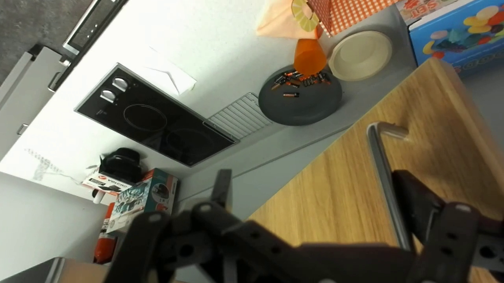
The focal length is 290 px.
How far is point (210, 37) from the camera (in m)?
0.751
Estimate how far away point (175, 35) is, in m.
0.747
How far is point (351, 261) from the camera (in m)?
0.089
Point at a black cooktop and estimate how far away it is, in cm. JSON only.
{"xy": [125, 104], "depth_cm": 95.4}
